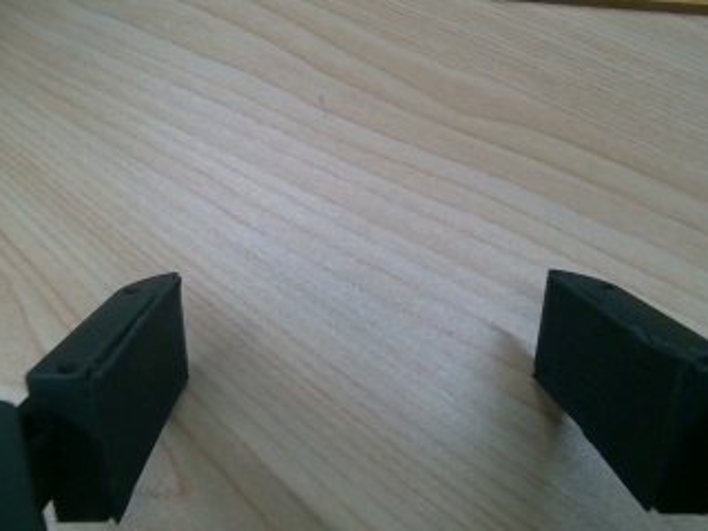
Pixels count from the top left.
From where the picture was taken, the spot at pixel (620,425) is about 2.8 inches away.
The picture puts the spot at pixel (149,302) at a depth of 2.9 inches.
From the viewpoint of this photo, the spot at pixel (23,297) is 4.1 inches away.
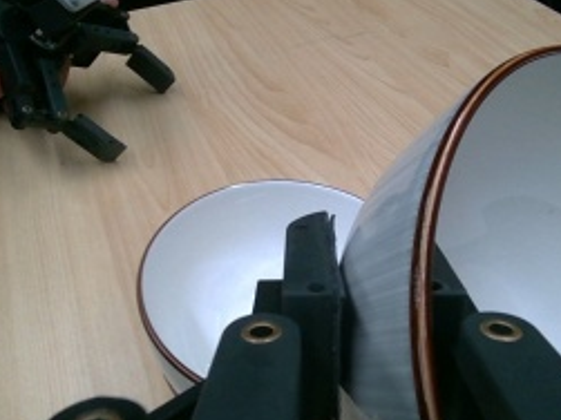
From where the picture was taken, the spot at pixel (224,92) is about 17.1 inches away.
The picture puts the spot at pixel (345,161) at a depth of 14.5 inches.
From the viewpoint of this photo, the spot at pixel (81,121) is 13.9 inches away.
